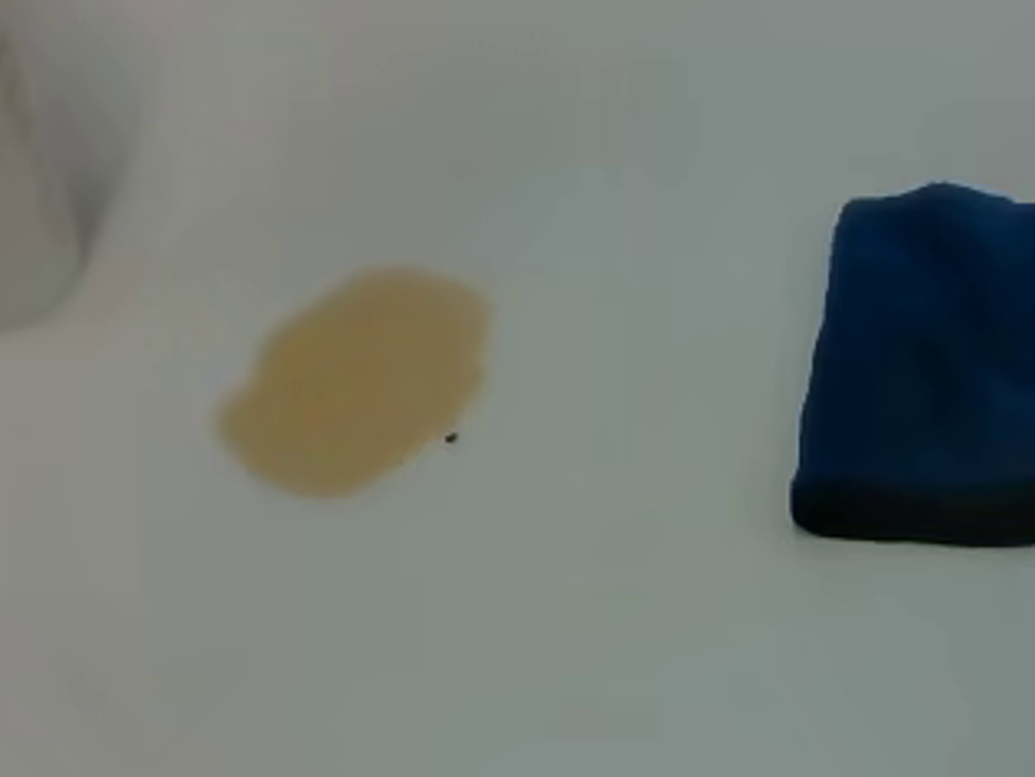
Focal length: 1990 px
How far would I have to move to get from the rag @ <984, 358> to the stain @ <358, 378> in a straight line?
a: 0.194 meters b: 0.359 meters c: 0.105 meters d: 0.056 meters
a: 0.194 meters
Measure the width of the stain @ <358, 378> from the image.
a: 0.092 meters b: 0.293 meters c: 0.135 meters d: 0.199 meters
a: 0.092 meters
What's the range from the camera to the stain @ <358, 378>?
a: 0.308 meters b: 0.622 meters
b: 0.622 meters
